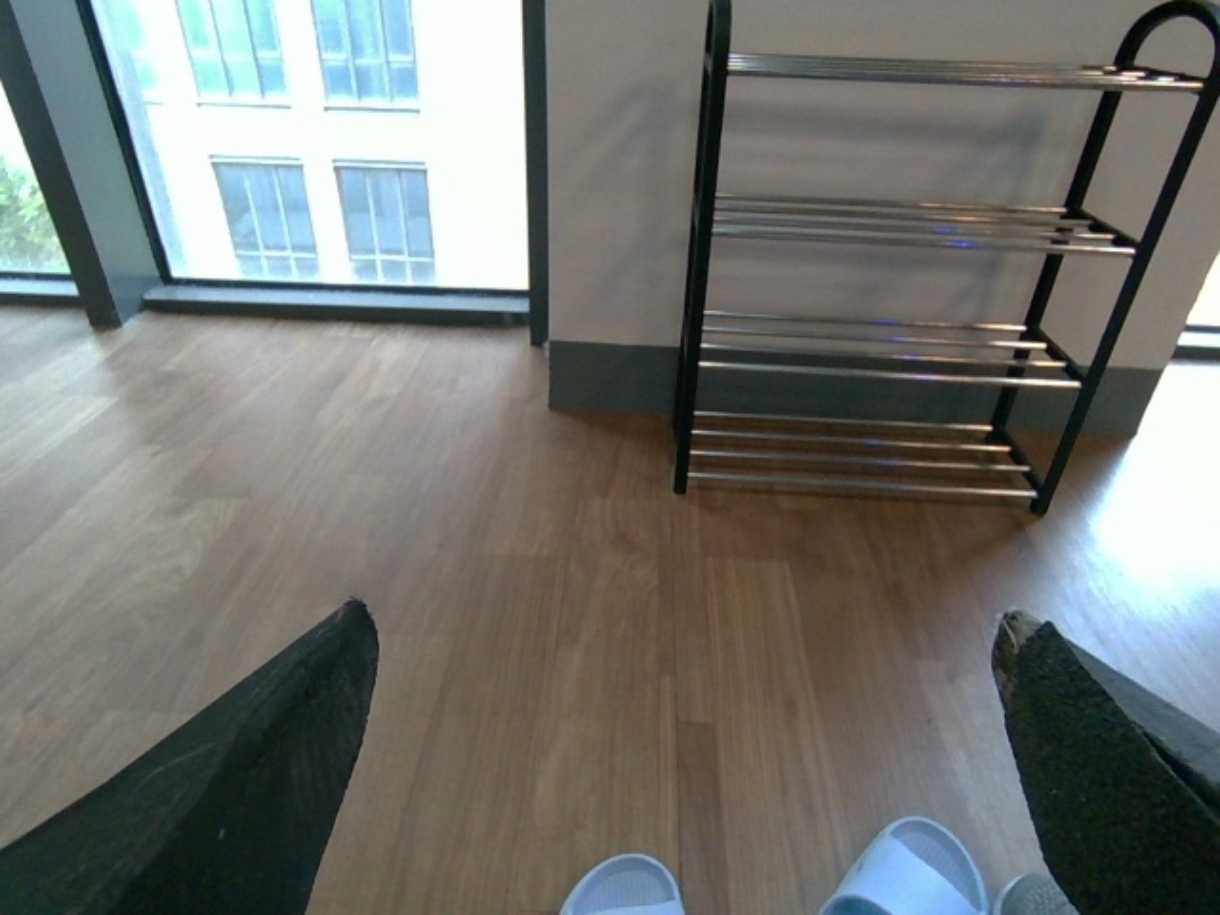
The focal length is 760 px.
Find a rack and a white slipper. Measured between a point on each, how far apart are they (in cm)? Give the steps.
Rack: pixel (713, 456), depth ≈ 107.8 cm
White slipper: pixel (630, 885), depth ≈ 55.7 cm
Offset in the image plane ≈ 35.0 cm
Depth offset = 107.8 - 55.7 = 52.1 cm
Distance = √(offset in the image plane² + depth offset²) = √(35.0² + 52.1²) = 62.8 cm
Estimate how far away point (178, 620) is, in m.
0.820
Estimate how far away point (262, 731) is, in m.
0.074
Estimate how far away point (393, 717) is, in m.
0.714
